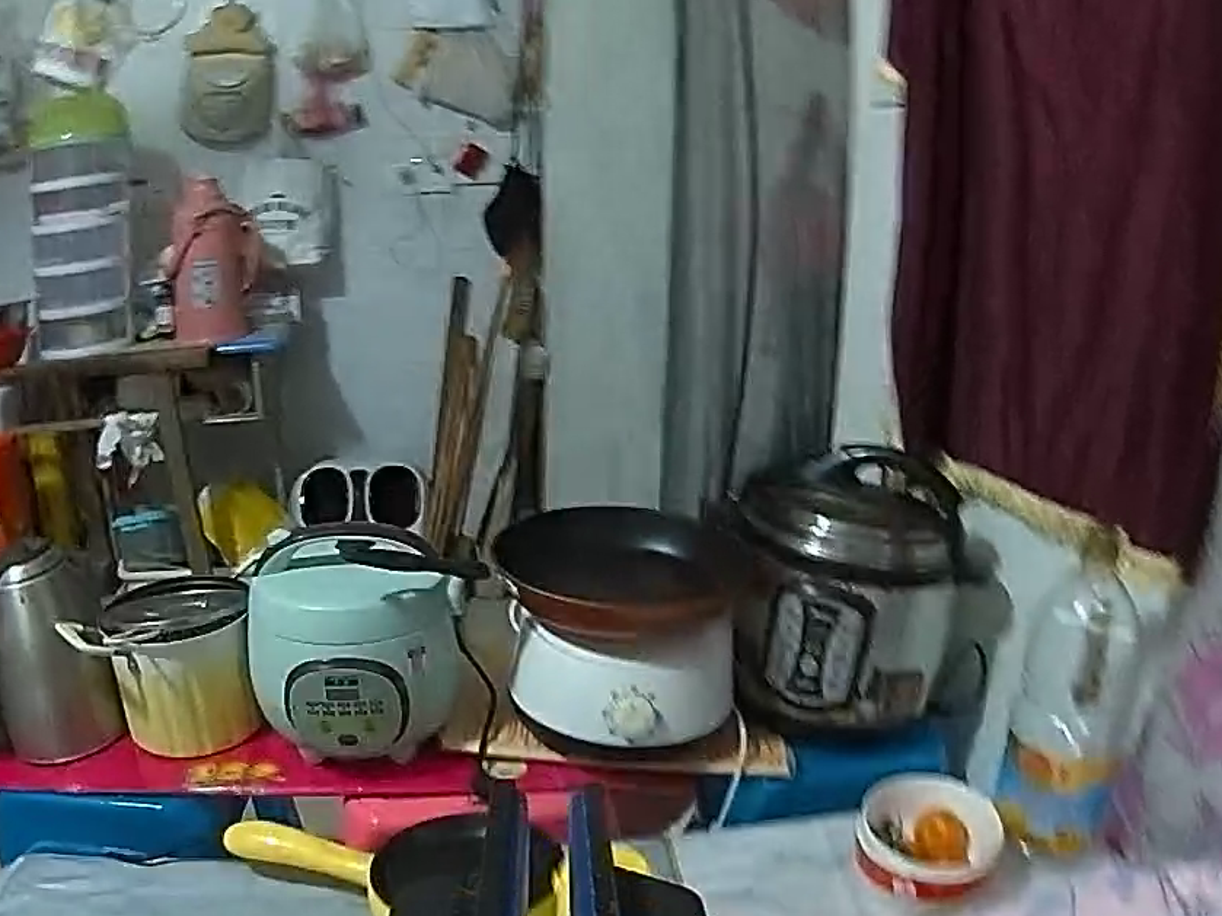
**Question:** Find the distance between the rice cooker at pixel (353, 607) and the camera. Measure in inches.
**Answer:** ~31.2 inches

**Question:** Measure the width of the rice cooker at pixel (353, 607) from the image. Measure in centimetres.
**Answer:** ~20.1 centimetres

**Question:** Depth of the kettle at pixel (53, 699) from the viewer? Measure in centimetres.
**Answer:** ~82.5 centimetres

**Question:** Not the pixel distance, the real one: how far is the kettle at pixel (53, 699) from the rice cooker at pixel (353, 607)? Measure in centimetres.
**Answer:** ~35.4 centimetres

